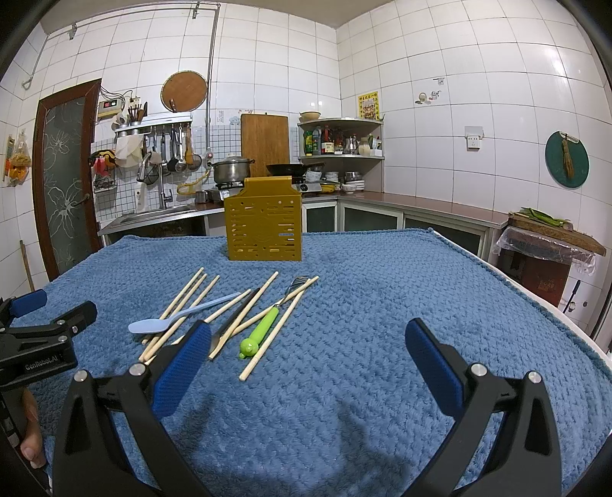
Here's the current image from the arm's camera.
### Determine the physical width of the yellow perforated utensil holder. In mm, please. Just the number.
151

### Which one is closer up, the lime-green handle at [249, 346] or the blue towel?
blue towel

### What's the distance to the pot at [232, 169] from the camera position? In mm, please. Just the number.
1354

